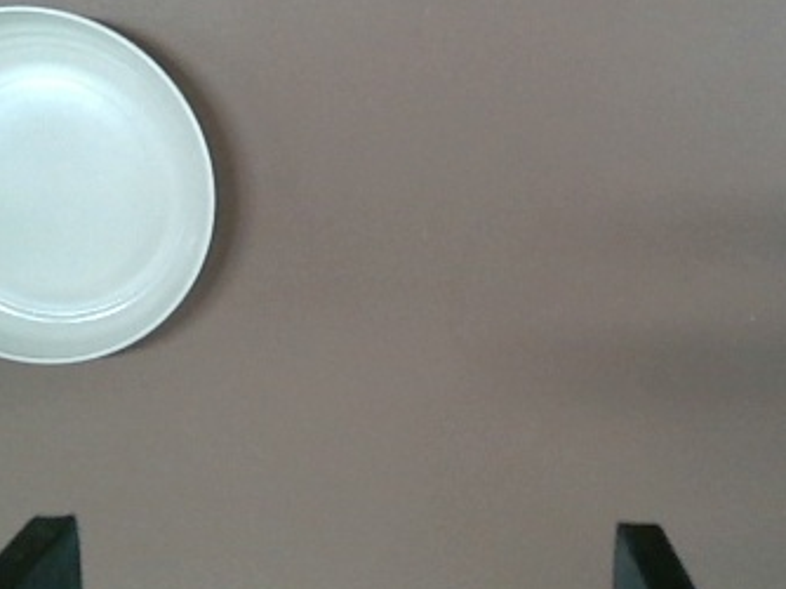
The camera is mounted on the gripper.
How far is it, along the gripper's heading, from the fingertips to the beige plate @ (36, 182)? ~36.0 cm
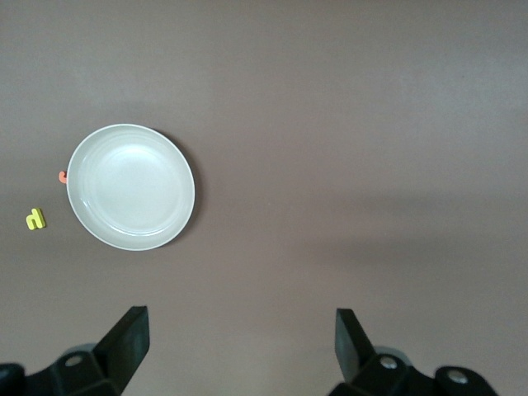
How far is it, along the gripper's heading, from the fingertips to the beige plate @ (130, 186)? ~35.5 cm
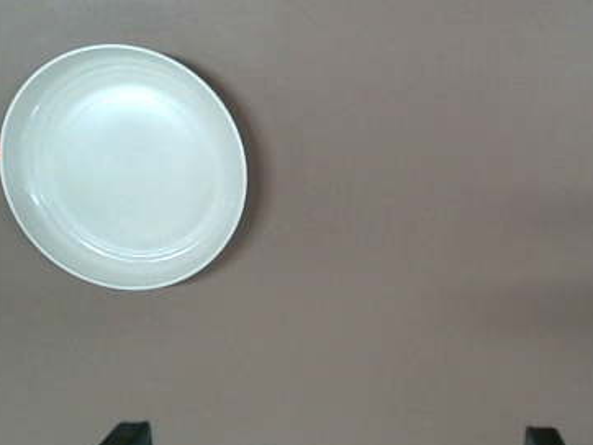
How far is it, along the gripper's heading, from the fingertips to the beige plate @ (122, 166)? ~37.1 cm
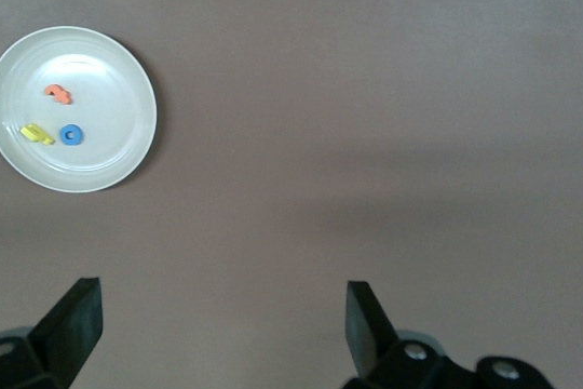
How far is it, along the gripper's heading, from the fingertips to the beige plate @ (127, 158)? ~35.2 cm
